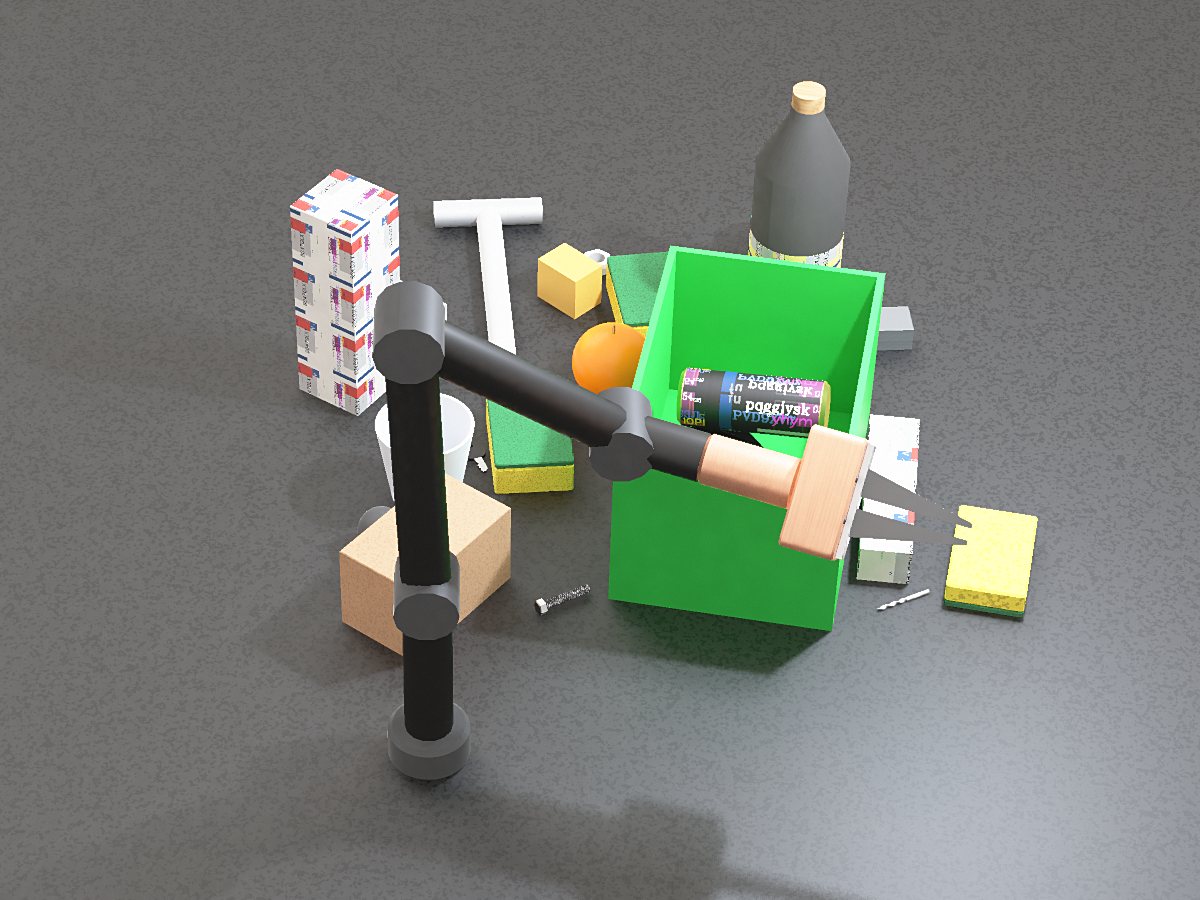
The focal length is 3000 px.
Looking through the camera, the can seen at (752,402) is about 269 cm away.
In this photo, of the sponge seen at (991,562) and pixel (399,301), the one closer to the camera is pixel (399,301).
The distance from pixel (572,459) to the key seen at (478,455) is 10 cm.
From the lens, the key seen at (478,455) is about 280 cm away.
The distance between the lens and the bolt seen at (559,599) is 265 cm.
The depth of pixel (688,843) is 245 cm.
A straight line from the sponge seen at (991,562) to the bolt seen at (559,599) would be 39 cm long.
